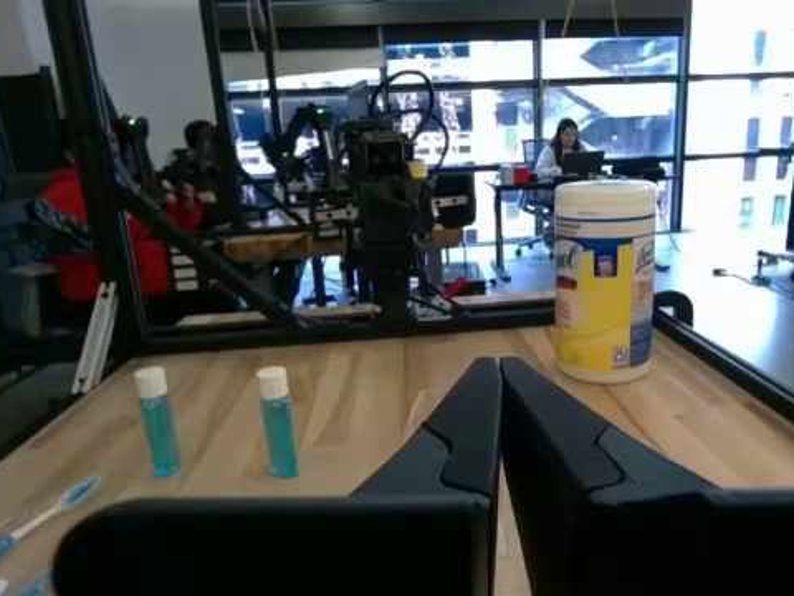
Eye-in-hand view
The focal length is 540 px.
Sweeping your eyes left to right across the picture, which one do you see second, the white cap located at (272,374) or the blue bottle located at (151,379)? the white cap
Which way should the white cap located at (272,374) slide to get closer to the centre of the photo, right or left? right
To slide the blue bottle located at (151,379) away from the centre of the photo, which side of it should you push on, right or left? right
